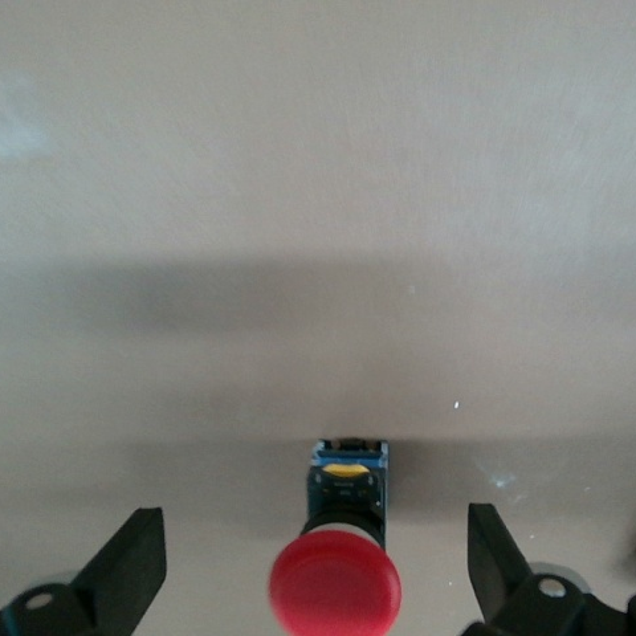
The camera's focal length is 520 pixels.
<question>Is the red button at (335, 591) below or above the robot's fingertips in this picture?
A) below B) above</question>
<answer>A</answer>
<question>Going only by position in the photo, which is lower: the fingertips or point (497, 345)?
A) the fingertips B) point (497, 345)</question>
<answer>A</answer>
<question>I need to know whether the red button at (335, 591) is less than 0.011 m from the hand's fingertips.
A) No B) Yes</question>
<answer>A</answer>
